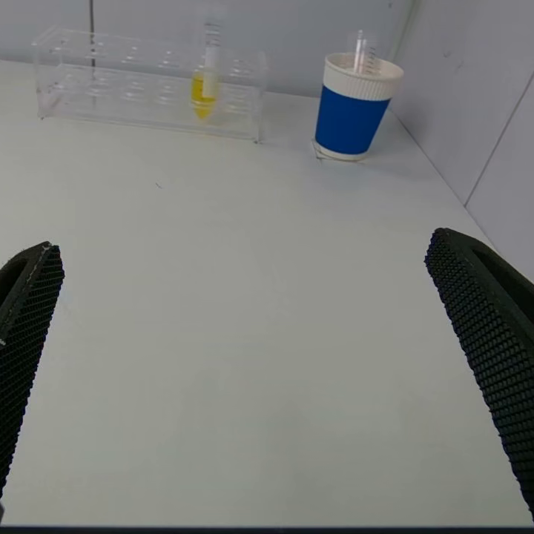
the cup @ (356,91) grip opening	63 millimetres
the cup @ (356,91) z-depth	459 millimetres
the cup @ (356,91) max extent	91 millimetres
